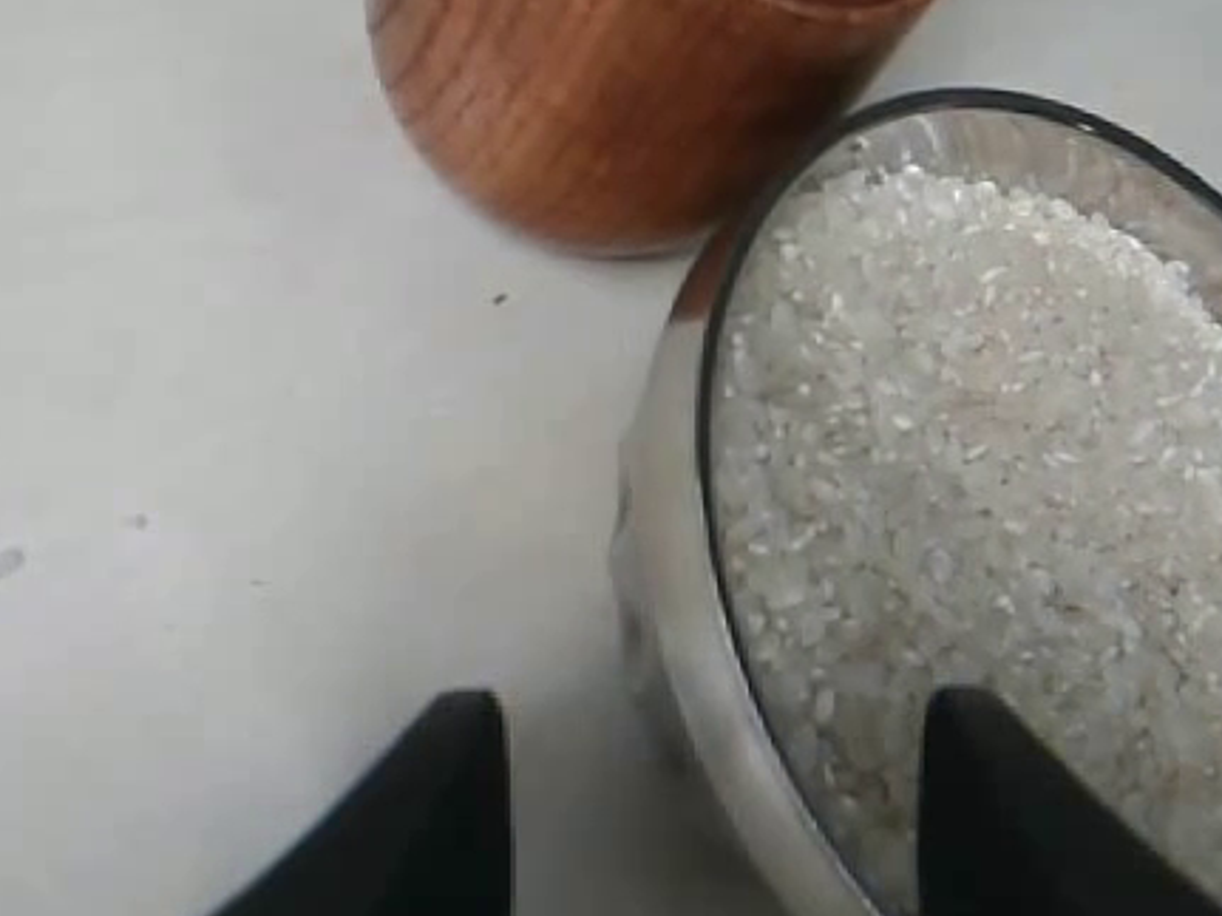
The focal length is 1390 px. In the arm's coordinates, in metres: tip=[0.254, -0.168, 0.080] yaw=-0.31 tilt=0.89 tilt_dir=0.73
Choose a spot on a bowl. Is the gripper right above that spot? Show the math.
Bowl: pixel (585, 75)
Spot straight below the gripper: (366, 861)
Gap right in the image ≈ 0.002 m
Gap up in the image ≈ 0.096 m
Image right, in the arm's axes = (cos(yaw), sin(yaw)) = (cos(-0.31), sin(-0.31)) = (0.952, -0.305)
Image up, in the arm's axes = (-sin(yaw), cos(yaw)) = (0.305, 0.952)
Move = gap right · image right + gap up · image up = 0.002 · (0.952, -0.305) + 0.096 · (0.305, 0.952) = (0.031, 0.091) m
New position = tip + move = (0.254, -0.168) + (0.031, 0.091) = (0.285, -0.077) m
Distance to move = √(0.031² + 0.091²) = 0.096 m
Lined up (within 0.02 m)? 0.096 ≥ 0.02, so no
